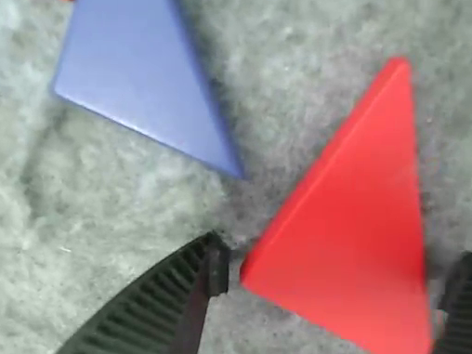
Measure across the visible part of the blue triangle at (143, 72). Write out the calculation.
Actual size ≈ 3.0 cm
Opposite edges: (72, 101), (195, 53)
Size in the image = √((195 - 72)² + (101 - 53)²) = 132 px
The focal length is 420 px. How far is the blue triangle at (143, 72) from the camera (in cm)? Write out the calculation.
Depth = focal length · actual size / size in the image = 420 · 3.0 / 132 = 9.5 cm
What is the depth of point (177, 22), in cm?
8.8
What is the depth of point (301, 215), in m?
0.103
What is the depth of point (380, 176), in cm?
10.0
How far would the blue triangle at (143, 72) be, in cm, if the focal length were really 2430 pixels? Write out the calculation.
Depth = focal length · actual size / size in the image = 2430 · 3.0 / 132 = 55.2 cm
